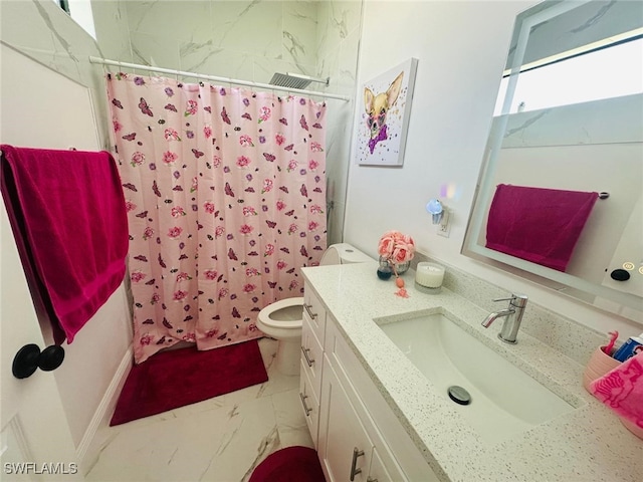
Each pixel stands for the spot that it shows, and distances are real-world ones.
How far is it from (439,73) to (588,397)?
3.85 ft

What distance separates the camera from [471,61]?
0.92 metres

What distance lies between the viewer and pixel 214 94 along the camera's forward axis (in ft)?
5.08

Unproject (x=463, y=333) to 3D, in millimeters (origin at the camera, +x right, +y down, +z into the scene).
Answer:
(485, 317, 844)

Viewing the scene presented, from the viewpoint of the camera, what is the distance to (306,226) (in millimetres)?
1961

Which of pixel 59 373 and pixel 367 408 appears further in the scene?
pixel 59 373

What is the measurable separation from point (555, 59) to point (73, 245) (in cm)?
163

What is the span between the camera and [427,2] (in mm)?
1069

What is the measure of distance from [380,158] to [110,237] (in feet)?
4.55

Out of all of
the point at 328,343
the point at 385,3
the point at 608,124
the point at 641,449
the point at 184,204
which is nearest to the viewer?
the point at 641,449

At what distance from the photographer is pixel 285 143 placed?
1.78 m

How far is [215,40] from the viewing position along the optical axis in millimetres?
1978

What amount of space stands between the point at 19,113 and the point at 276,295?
1.63 meters

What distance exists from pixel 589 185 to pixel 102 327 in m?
2.07

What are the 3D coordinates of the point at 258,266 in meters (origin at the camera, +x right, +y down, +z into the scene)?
(-0.49, 0.20, 1.92)

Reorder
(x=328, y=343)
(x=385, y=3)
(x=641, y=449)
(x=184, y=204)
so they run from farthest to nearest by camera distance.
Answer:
(x=184, y=204)
(x=385, y=3)
(x=328, y=343)
(x=641, y=449)

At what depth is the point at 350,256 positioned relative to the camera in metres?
1.56

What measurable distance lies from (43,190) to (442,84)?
1.48 m

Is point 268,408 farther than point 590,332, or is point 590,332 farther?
point 268,408

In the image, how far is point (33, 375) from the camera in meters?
0.53

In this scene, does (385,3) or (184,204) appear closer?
(385,3)

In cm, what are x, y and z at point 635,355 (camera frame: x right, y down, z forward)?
(61, 23, 48)

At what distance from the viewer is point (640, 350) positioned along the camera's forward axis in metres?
0.50
